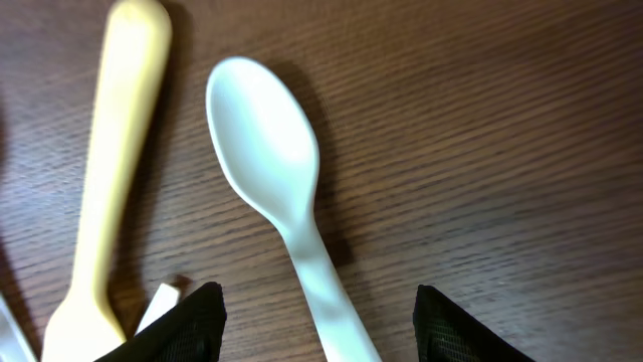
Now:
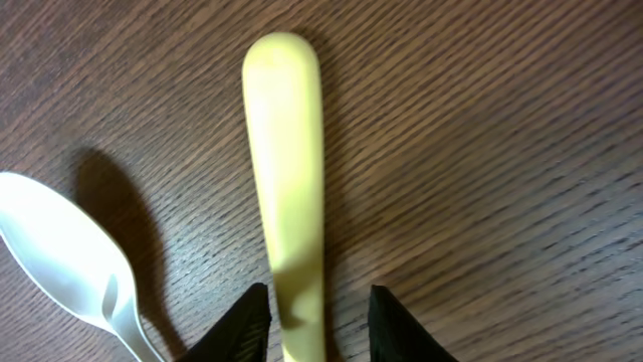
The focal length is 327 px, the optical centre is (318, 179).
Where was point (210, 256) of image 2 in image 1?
[46, 168]
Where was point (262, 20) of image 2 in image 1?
out of view
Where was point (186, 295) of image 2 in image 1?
[11, 197]
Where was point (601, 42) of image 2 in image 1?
[385, 96]
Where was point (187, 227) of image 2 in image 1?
[30, 136]
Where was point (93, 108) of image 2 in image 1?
out of view
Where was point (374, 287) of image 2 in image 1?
on the gripper
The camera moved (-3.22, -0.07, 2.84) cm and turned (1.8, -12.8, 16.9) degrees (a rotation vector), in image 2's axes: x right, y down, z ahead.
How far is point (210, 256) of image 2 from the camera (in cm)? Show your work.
Same point in image 1: (46, 168)
Lens distortion: small
Corrected for the turn = (46, 168) rotated by (-1.8, 12.8, -16.9) degrees = (159, 238)
Disparity in x = 159 − 210 = -51 px
Pixels from centre = 159 − 318 = -159 px
Depth = (focal length × move right − pixels from centre × move ahead) ÷ disparity = (327 × (-3.22) − (-159) × 2.84) ÷ (-51) = (-1052.94 − (-451.56)) ÷ (-51) = -601.38 ÷ (-51) = 11.8 cm
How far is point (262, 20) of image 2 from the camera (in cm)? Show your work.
Same point in image 1: out of view, so can't triangulate
Depth ≈ 9.9 cm
